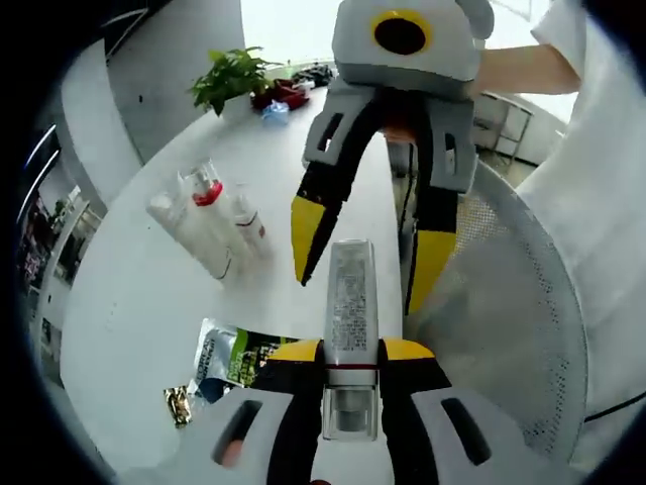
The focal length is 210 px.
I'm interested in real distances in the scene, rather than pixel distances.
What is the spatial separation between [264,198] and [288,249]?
14.4 cm

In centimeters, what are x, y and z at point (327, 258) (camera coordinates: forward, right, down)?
(31.2, -2.4, 1.4)

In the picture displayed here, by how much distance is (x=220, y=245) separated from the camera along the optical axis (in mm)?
251

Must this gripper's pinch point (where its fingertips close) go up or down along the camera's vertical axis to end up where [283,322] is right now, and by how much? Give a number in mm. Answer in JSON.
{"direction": "down", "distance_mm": 45}

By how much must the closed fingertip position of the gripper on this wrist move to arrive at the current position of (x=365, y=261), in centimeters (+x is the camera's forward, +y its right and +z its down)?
(0.8, 1.6, -4.3)

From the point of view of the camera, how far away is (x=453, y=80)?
0.07 meters

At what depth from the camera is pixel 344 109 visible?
10.7 cm

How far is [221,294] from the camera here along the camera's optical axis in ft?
0.92

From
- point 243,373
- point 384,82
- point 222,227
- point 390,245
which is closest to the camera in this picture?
point 384,82

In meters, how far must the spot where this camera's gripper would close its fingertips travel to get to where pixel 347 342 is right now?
0.02

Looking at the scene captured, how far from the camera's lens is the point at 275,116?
2.016ft

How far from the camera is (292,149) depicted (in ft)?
1.69

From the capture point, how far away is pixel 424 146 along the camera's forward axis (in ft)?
0.34

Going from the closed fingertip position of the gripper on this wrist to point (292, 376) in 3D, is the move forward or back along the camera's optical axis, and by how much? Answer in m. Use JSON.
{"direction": "back", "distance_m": 0.053}

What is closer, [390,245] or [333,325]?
[333,325]

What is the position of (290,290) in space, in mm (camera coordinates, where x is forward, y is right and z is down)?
(284, -74, 57)

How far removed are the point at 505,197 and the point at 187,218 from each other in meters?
0.34

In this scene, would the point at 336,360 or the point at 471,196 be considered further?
the point at 471,196

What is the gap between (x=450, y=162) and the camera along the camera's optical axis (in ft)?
0.32

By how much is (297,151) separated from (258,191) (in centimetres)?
17.1

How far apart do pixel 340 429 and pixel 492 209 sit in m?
0.24

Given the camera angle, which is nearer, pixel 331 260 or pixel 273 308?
pixel 331 260

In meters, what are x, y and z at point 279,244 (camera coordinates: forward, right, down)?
(0.331, -0.104, -0.007)

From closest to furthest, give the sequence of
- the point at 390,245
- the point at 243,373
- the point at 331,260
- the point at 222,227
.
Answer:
the point at 331,260 → the point at 243,373 → the point at 222,227 → the point at 390,245

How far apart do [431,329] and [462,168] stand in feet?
0.69

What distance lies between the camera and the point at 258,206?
38.6 cm

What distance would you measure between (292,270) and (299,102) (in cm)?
78.7
